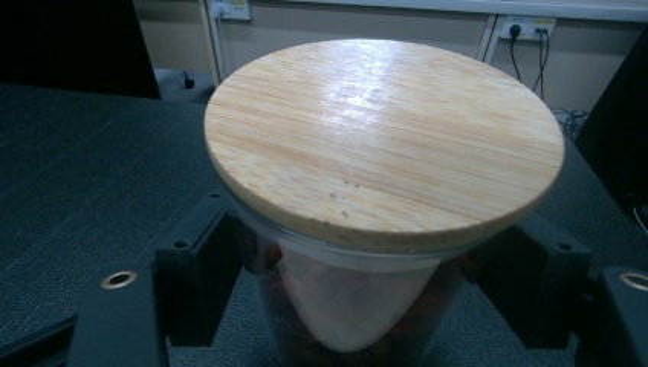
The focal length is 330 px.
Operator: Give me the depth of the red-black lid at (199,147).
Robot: I can't tell, because I don't see any red-black lid.
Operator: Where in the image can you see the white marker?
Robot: I can't find the white marker in this picture.
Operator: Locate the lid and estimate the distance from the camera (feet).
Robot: (382,138), 0.2 ft
